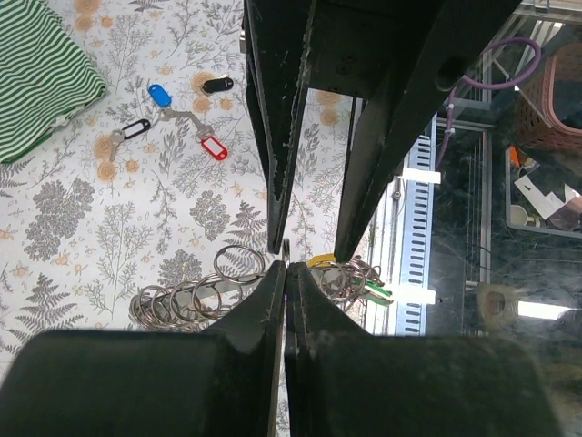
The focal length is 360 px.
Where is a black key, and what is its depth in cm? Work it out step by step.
Pixel: (223, 84)
Edges: (202, 88), (233, 82)
Size in the image = √((233 − 202)² + (88 − 82)²) = 32 px
Real size ≈ 5.0 cm
Depth = focal length × real size / size in the image = 360 × 5.0 / 32 = 56.2 cm
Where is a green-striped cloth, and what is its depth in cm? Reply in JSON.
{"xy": [49, 79], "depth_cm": 55.0}
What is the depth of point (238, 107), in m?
0.553
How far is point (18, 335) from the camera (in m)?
0.466
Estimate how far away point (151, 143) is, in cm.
53.7
